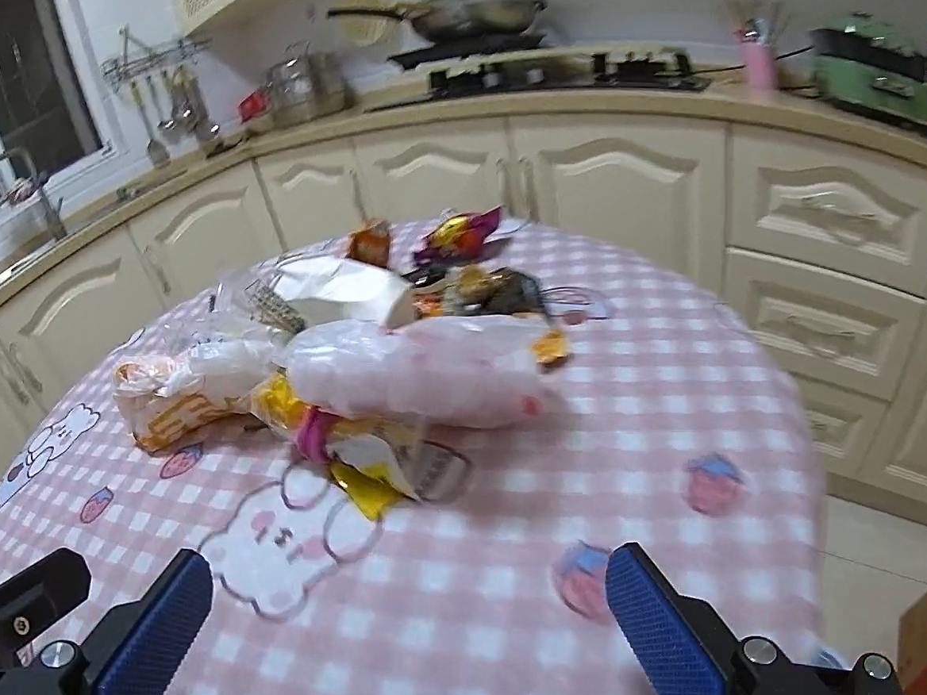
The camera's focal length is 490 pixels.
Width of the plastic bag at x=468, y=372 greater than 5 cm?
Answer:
No
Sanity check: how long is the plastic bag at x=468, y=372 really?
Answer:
~11 cm
